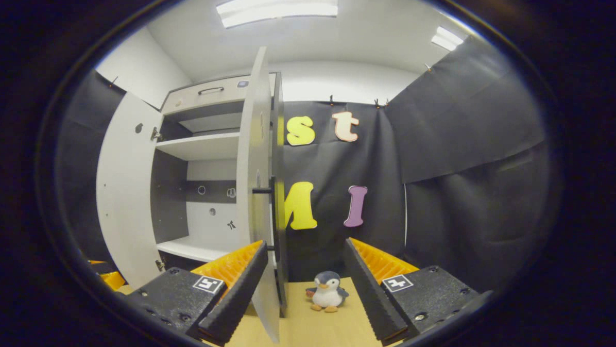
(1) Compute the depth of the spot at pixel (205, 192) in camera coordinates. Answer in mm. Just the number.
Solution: 687
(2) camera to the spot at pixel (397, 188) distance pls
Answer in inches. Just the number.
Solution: 37.7
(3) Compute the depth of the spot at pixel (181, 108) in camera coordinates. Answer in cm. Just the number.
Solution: 45.1
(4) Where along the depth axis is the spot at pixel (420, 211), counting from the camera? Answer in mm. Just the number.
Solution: 798
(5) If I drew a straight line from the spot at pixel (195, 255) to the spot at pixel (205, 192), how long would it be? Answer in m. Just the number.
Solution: 0.370
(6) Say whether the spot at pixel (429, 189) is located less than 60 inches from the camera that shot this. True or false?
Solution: true
